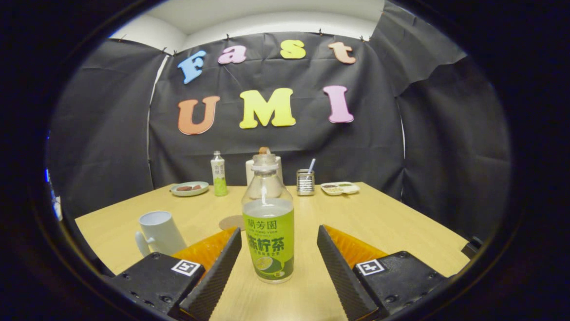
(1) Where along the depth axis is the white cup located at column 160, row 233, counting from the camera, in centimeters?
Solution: 16.8 cm
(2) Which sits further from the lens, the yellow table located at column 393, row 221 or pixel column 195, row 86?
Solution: Pixel column 195, row 86
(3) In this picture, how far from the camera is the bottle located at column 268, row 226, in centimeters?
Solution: 14.9 cm
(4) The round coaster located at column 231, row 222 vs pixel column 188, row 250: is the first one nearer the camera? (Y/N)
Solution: N
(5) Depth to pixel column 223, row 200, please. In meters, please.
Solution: 0.572 m
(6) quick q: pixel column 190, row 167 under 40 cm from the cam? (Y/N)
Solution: N
